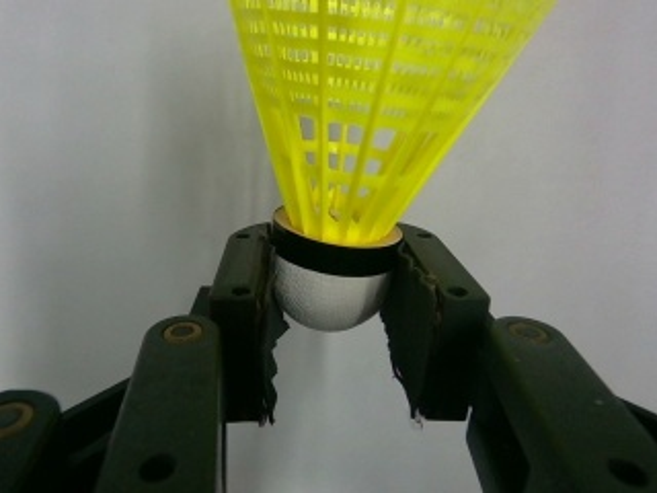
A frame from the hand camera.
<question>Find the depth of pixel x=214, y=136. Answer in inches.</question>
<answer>5.5 in</answer>
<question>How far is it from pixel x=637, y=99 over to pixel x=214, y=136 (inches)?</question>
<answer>5.5 in</answer>
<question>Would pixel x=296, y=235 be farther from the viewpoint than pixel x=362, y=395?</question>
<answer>no</answer>
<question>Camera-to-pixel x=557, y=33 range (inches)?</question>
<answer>5.9 in</answer>
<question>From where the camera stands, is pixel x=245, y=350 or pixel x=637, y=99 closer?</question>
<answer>pixel x=245, y=350</answer>
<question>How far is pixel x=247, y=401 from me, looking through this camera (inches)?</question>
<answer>3.0 in</answer>
